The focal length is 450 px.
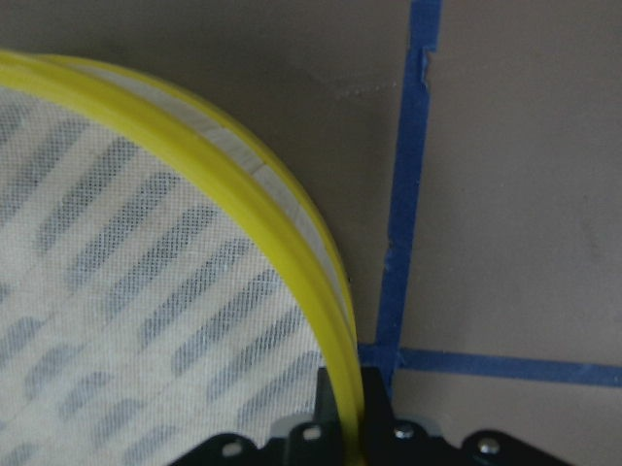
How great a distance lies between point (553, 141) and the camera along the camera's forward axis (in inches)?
6.16

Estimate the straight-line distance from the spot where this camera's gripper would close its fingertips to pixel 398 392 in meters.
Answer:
0.04

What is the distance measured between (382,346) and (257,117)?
0.10 metres

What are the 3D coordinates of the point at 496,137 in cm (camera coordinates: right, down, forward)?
(6.4, -3.3, 15.8)

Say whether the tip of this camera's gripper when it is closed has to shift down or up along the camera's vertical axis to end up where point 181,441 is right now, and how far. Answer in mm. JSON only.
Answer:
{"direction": "down", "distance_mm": 20}

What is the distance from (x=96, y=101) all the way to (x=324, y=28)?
83mm

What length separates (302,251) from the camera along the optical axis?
0.370 ft

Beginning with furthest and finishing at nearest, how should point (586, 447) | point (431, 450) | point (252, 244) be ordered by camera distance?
point (586, 447) > point (252, 244) > point (431, 450)

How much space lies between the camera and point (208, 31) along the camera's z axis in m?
0.15

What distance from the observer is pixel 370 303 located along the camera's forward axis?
179 mm

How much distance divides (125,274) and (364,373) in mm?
88

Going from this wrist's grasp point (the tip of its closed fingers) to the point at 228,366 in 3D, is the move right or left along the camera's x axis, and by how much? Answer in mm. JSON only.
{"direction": "left", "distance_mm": 41}

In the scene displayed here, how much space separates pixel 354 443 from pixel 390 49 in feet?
0.41

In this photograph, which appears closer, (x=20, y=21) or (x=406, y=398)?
(x=20, y=21)

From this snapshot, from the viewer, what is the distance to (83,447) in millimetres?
172

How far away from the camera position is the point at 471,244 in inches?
6.66

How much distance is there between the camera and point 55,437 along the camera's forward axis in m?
0.17

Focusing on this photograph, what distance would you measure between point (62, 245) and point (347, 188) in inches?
3.94

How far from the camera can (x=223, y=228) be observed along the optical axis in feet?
0.48

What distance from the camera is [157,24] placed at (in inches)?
6.13

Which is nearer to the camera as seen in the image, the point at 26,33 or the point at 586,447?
the point at 26,33

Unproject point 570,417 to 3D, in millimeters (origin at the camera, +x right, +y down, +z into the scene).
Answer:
(107, 77, 187)

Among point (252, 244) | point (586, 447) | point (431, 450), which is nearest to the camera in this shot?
point (431, 450)

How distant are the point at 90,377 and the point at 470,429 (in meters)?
0.15

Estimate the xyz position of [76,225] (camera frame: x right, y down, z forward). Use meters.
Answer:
(-0.078, -0.002, 0.149)

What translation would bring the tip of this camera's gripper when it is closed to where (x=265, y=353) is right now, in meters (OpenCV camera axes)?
(-0.028, -0.016, -0.004)

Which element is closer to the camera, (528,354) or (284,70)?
(284,70)
